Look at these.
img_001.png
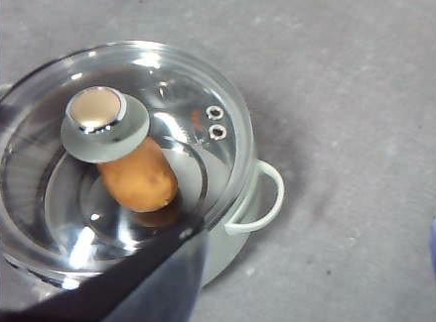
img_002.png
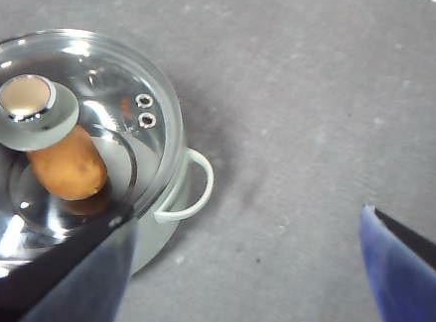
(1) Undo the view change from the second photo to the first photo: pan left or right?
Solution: right
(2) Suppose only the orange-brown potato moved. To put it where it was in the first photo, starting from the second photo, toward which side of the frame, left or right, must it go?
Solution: right
